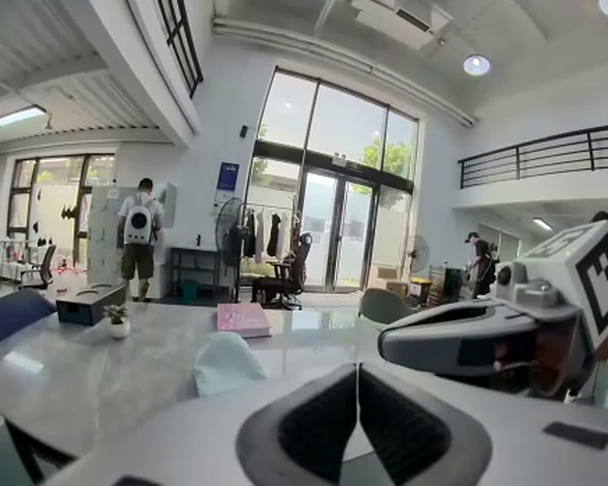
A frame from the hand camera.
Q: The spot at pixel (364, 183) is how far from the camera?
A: about 407.7 cm
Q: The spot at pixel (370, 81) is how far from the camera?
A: about 365.7 cm
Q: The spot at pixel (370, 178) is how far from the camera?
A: about 406.2 cm
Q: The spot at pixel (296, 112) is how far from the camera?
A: about 372.6 cm
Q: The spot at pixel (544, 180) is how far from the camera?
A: about 211.3 cm
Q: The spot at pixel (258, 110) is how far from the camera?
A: about 338.8 cm
